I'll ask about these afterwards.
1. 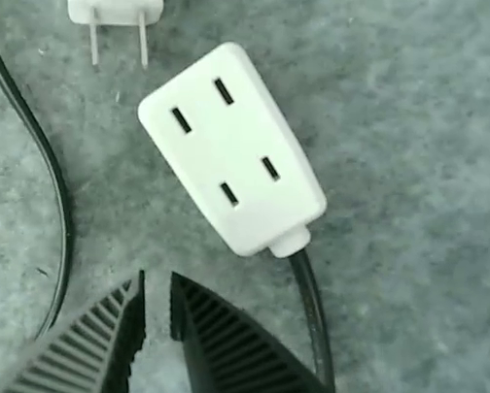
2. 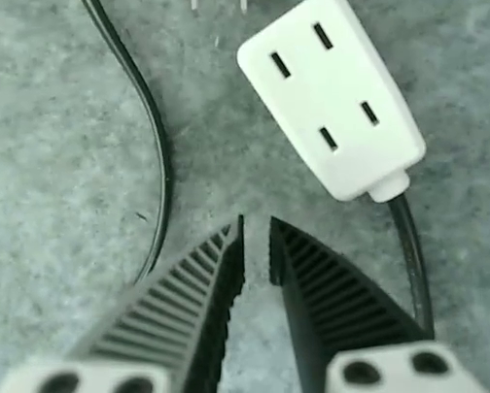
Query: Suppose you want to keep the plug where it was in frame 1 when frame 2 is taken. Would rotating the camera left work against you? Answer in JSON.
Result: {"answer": "yes"}
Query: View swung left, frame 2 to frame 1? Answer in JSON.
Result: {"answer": "no"}
